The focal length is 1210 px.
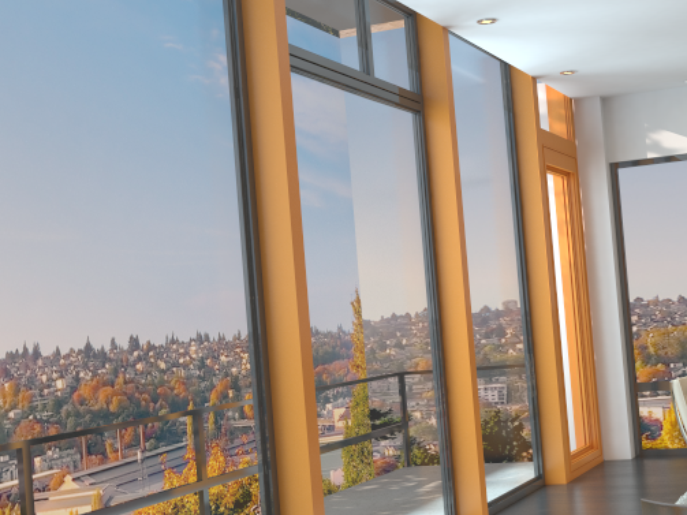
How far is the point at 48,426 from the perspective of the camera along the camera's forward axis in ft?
13.6

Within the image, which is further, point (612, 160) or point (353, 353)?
point (612, 160)

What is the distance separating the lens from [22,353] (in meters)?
4.08

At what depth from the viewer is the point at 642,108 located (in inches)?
407

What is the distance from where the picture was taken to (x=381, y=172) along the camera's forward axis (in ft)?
22.7

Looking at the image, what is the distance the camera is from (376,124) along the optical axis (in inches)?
273

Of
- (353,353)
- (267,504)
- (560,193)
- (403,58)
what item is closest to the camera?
(267,504)

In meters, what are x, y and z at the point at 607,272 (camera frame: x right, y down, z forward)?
(2.28, 0.13, 10.31)

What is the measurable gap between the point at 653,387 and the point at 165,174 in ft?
21.4

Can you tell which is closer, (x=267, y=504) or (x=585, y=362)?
(x=267, y=504)

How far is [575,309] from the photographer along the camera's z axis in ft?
33.5

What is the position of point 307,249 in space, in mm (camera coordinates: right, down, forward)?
(-171, -40, 6005)

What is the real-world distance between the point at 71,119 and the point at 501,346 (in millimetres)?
4822

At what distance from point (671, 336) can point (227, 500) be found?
20.1 feet

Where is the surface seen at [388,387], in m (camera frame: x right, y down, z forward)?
(0.25, 0.72, 6.73)

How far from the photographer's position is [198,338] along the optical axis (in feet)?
16.5

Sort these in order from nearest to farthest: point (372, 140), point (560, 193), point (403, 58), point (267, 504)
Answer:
point (267, 504), point (372, 140), point (403, 58), point (560, 193)

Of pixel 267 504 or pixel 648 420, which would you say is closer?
pixel 267 504

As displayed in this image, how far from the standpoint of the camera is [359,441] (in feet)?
20.8

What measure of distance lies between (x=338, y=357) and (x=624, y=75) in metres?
4.48

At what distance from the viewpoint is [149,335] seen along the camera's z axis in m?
4.73

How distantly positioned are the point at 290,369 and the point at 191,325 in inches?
24.2

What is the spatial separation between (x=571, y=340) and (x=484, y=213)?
2033mm
